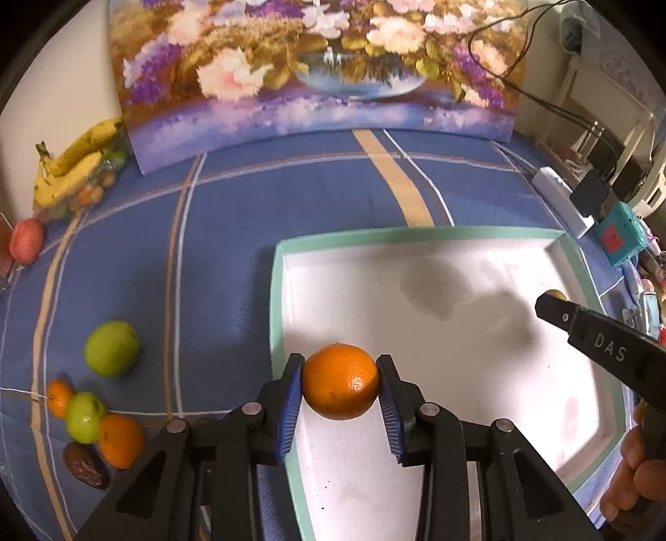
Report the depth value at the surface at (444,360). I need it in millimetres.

155 mm.

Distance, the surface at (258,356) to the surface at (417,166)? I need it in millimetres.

242 mm.

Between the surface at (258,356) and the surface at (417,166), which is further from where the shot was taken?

The surface at (417,166).

